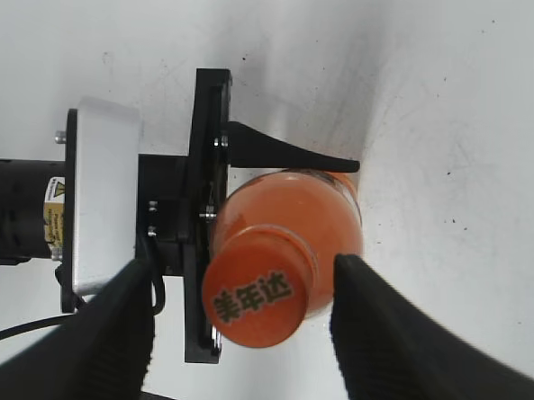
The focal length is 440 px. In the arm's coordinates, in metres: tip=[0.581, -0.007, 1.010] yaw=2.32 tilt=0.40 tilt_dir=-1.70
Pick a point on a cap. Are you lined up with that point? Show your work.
Cap: at (257, 299)
Spot straight below the gripper: (243, 291)
Offset right in the image ≈ 0.006 m
Offset up in the image ≈ 0.002 m
Image right, in the arm's axes = (cos(yaw), sin(yaw)) = (cos(2.32), sin(2.32)) = (-0.681, 0.732)
Image up, in the arm's axes = (-sin(yaw), cos(yaw)) = (-0.732, -0.681)
Move = offset right × image right + offset up × image up = 0.006 × (-0.681, 0.732) + 0.002 × (-0.732, -0.681) = (-0.006, 0.003) m
New position = tip + move = (0.581, -0.007) + (-0.006, 0.003) = (0.575, -0.004) m
Length of the move = √((-0.006)² + 0.003²) = 0.007 m
Lined up (within 0.02 m)? 0.007 < 0.02, so yes
